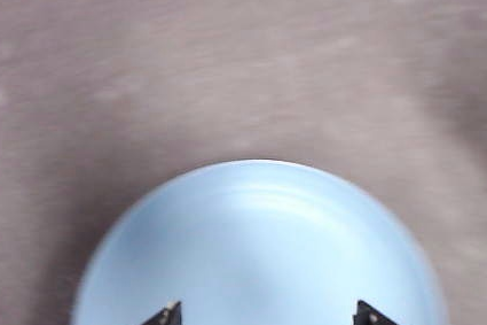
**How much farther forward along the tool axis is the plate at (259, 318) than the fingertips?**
roughly 14.3 cm

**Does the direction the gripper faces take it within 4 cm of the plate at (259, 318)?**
no

